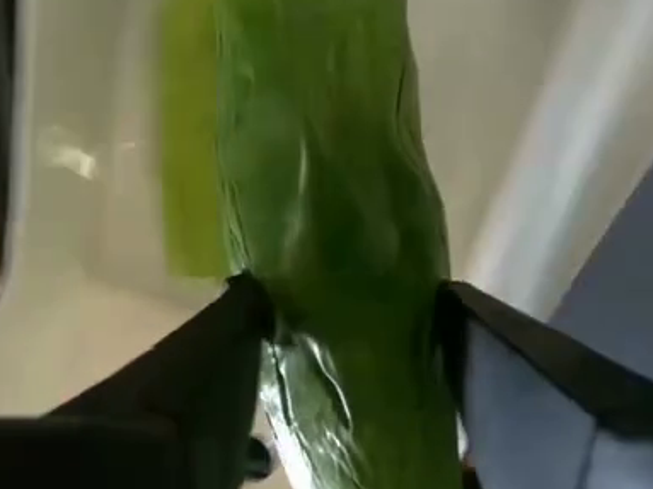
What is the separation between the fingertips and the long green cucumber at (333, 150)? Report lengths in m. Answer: 0.033
